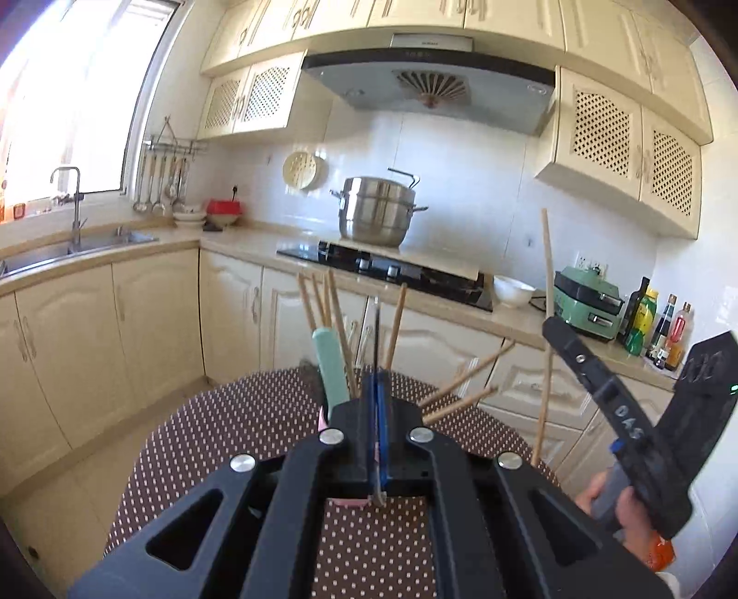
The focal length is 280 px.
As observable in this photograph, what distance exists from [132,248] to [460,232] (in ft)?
4.487

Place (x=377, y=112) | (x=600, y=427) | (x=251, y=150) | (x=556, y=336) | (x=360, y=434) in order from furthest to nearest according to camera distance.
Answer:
(x=251, y=150) → (x=377, y=112) → (x=600, y=427) → (x=556, y=336) → (x=360, y=434)

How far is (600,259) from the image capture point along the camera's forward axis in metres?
0.989

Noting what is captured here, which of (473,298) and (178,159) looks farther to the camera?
(178,159)

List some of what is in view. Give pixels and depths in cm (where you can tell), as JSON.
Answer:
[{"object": "green appliance", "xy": [585, 304], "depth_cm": 71.8}, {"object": "brown polka-dot table", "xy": [230, 424], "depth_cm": 33.0}, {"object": "kitchen counter", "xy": [258, 243]}, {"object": "steel pot", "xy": [375, 213], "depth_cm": 98.0}, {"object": "mint-green handle", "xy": [327, 364], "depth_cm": 25.5}, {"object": "white bowl", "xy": [512, 289], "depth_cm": 83.2}]

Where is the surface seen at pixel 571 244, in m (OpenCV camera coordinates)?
(0.906, -0.290, 1.032)

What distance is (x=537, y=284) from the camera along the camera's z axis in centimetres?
114.3

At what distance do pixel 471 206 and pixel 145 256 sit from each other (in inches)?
54.19

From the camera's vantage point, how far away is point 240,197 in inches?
64.22

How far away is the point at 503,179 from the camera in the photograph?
1079 mm

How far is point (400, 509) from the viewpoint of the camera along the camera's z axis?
0.264 meters

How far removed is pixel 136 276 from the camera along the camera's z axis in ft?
2.601

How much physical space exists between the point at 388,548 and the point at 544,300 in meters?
1.171

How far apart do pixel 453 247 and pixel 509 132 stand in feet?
2.068

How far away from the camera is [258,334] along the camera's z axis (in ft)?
3.430

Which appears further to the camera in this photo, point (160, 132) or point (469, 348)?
point (160, 132)

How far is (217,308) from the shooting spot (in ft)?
3.640

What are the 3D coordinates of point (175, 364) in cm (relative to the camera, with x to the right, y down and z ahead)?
(-91.2, 25.8, 108.1)
